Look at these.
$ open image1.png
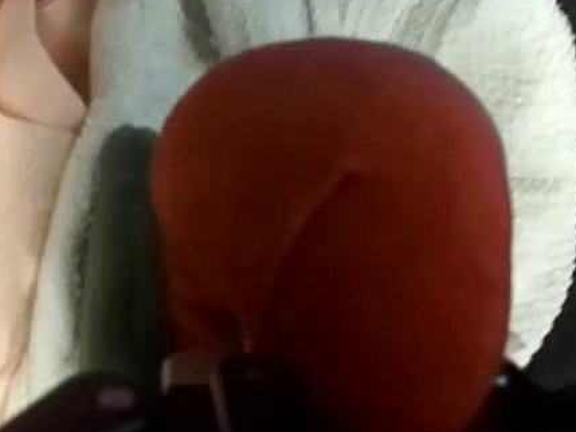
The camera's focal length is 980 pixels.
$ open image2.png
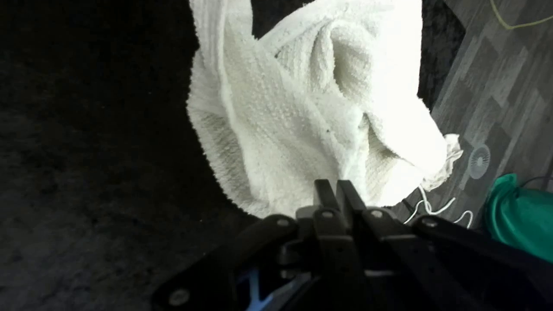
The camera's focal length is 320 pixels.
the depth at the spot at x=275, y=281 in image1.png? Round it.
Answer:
about 5 inches
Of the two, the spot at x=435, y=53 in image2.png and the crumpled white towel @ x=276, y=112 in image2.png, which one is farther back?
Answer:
the spot at x=435, y=53 in image2.png
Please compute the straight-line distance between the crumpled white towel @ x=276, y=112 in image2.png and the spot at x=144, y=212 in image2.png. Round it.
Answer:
about 5 inches
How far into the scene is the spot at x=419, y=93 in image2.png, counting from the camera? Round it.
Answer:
about 13 inches
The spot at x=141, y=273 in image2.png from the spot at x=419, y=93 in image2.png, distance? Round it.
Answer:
about 12 inches
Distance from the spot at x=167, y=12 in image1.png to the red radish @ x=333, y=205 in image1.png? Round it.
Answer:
about 4 inches
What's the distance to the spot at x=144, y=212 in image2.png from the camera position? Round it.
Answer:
about 9 inches
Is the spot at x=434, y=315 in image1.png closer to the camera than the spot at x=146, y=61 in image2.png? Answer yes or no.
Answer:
yes
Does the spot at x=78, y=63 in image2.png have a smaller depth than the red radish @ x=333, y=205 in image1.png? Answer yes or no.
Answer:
no
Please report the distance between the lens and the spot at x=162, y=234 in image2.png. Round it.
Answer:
about 9 inches
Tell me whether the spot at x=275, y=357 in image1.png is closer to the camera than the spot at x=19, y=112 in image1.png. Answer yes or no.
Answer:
yes
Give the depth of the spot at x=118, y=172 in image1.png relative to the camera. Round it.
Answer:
about 8 inches
